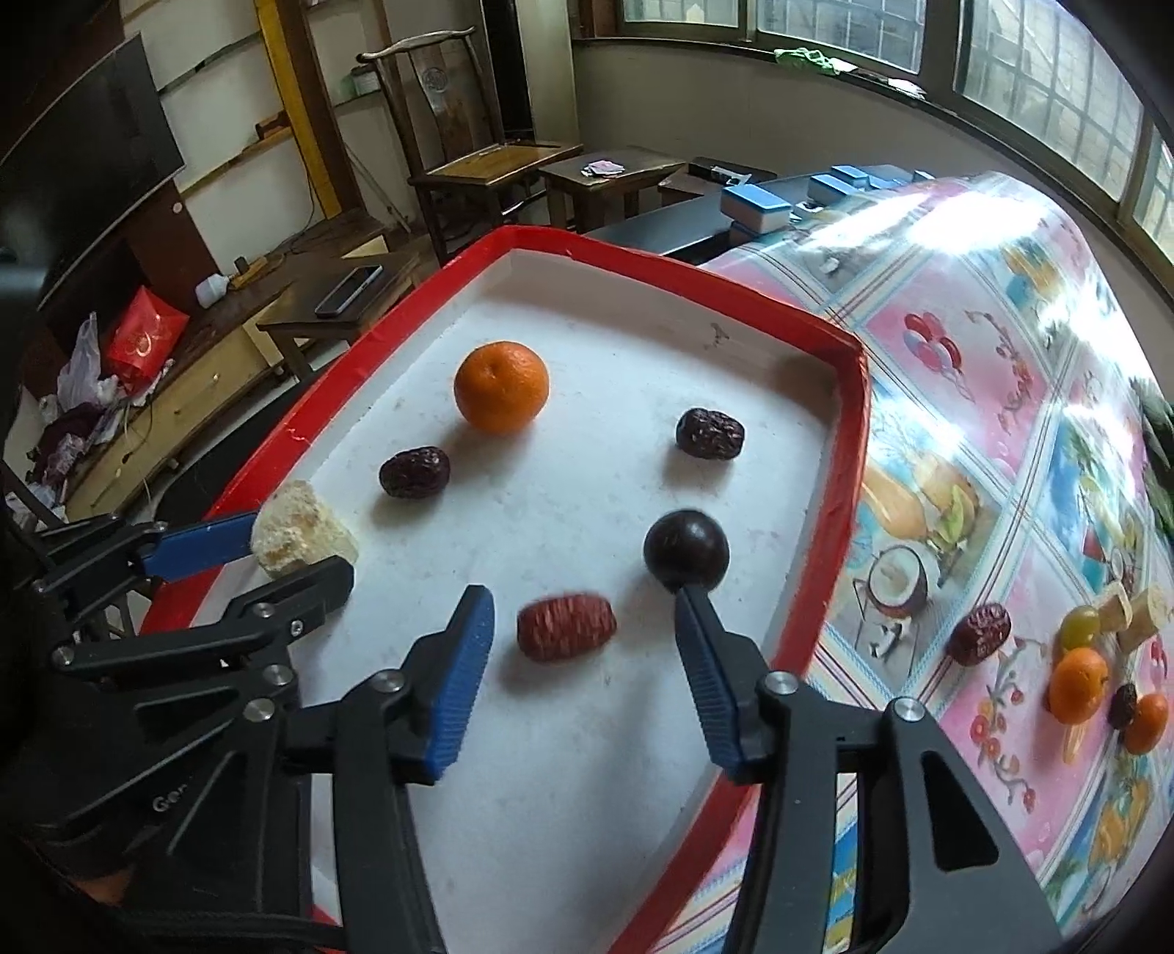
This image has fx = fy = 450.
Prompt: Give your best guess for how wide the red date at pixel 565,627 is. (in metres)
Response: 0.020 metres.

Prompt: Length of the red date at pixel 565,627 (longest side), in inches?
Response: 1.2 inches.

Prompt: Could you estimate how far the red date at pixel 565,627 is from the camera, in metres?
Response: 0.125 metres.

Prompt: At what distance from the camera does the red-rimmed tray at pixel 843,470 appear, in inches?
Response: 5.9 inches.

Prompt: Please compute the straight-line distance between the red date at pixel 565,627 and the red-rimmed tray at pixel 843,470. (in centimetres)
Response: 11.5 centimetres.

